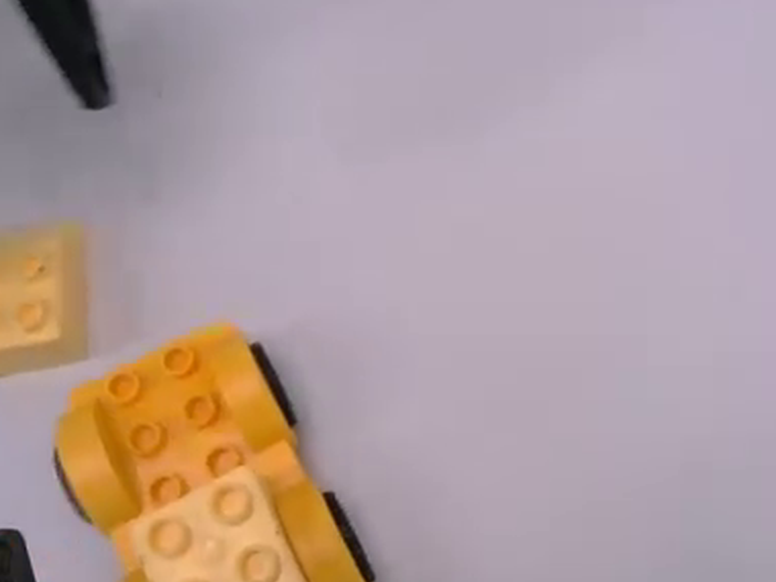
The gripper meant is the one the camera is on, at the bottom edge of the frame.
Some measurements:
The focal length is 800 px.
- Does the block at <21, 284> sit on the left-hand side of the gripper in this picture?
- yes
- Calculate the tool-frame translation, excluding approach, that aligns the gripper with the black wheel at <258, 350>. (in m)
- The in-plane displacement from the gripper axis to the black wheel at <258, 350> amounts to 0.047 meters to the left and 0.044 meters down.
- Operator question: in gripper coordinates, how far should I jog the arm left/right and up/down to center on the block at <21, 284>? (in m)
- Aligning the claw with the block at <21, 284> in the end effector's frame takes 0.120 meters to the left and 0.032 meters down.
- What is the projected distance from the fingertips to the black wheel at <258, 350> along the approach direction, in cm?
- Something like 12.3 centimeters.
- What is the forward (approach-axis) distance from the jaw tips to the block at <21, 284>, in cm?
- 14.2 centimeters in the pointing direction.
